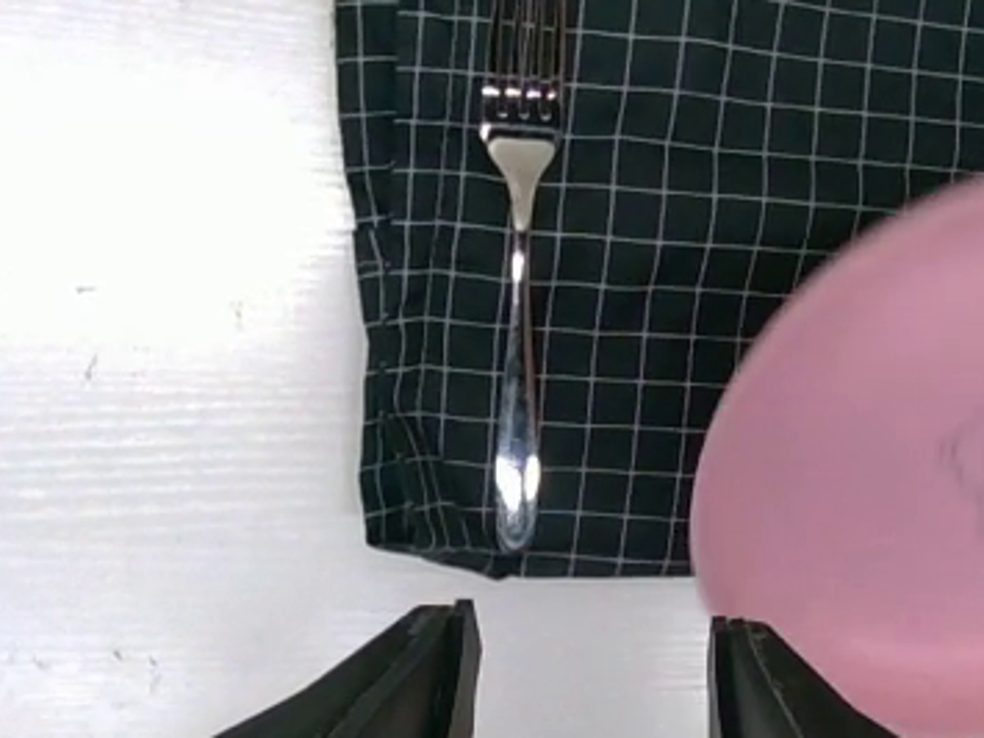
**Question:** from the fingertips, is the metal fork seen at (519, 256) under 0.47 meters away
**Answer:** yes

